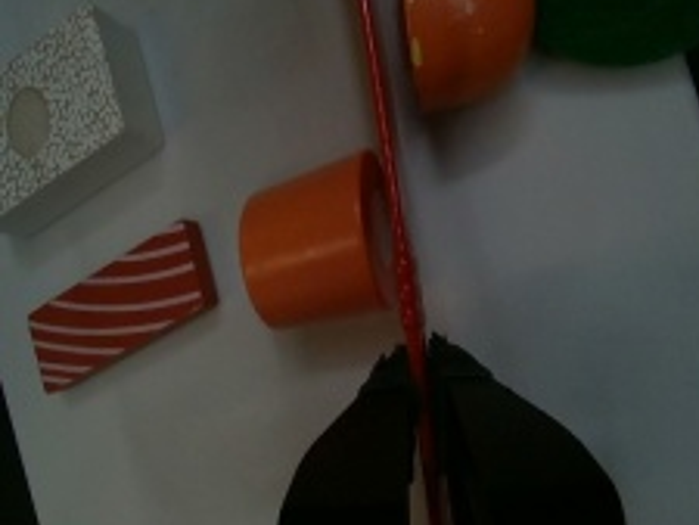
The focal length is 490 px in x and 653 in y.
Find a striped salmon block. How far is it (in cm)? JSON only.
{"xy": [163, 281], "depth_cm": 17.1}
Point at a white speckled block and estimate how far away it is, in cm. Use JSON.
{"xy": [79, 110], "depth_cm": 16.8}
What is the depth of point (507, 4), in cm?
13.0
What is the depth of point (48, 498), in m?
0.194
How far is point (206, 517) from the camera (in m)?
0.179
